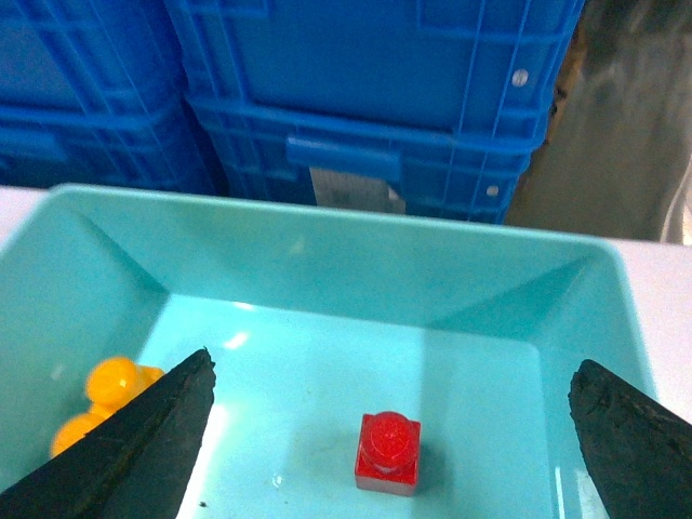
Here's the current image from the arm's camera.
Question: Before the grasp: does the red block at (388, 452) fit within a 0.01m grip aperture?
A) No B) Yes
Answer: A

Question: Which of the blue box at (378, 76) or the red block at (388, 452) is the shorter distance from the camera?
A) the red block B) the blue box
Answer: A

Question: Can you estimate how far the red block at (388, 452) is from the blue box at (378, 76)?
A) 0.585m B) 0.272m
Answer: B

